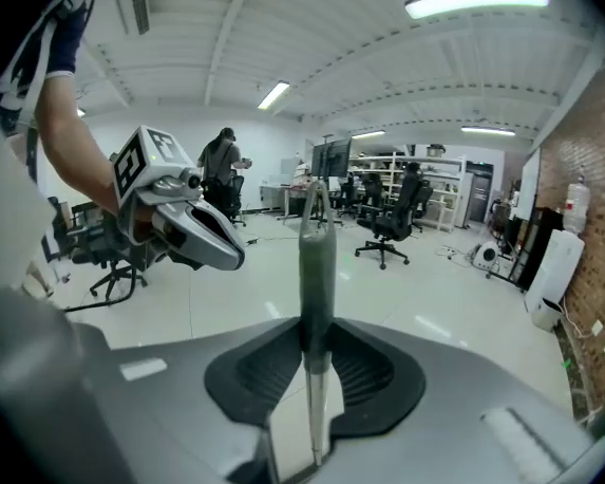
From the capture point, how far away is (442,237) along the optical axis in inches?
106.82

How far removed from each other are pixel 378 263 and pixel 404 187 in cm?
89.4

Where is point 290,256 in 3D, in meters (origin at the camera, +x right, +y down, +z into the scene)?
(-0.138, 0.168, 1.871)

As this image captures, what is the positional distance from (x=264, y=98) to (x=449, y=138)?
4771mm

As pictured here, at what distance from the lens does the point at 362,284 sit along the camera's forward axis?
52.88 inches

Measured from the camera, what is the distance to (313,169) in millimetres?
3209

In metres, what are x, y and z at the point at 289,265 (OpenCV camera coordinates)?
(-0.134, 0.248, 1.652)

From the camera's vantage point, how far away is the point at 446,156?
10.344 ft

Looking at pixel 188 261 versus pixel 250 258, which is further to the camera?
pixel 250 258

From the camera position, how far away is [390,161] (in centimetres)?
413.8

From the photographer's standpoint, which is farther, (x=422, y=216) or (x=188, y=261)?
(x=422, y=216)

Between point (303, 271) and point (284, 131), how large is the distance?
188.65 inches

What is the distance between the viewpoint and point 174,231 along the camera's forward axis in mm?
140

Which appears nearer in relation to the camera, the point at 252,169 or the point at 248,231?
the point at 248,231

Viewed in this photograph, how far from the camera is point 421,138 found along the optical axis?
3.416 m

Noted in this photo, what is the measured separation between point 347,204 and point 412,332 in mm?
3634

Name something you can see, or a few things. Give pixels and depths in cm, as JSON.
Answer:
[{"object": "handle", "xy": [317, 272], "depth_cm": 9.3}]

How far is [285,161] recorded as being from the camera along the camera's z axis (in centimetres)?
395.6
